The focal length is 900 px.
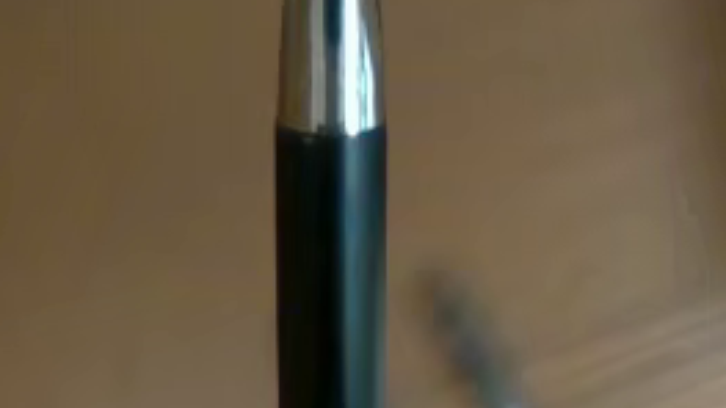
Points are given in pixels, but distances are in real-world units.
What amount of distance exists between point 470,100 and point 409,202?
1.74 inches

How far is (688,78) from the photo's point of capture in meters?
0.335

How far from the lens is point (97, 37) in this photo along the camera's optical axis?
1.117 ft

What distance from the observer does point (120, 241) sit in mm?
343

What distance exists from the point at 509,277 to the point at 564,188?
0.039 m

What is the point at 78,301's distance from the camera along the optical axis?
0.344 metres

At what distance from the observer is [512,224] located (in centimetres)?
33.8

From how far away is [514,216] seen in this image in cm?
33.8

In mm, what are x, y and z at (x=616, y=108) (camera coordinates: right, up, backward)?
(94, 35, -336)

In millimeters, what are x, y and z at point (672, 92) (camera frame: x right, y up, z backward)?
(114, 41, -335)

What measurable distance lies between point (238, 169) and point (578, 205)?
0.421 ft

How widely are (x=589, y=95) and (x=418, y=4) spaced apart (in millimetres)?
72

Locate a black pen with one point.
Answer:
(329,266)

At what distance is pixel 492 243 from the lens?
1.112ft

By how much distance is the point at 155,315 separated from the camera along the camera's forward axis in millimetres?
344
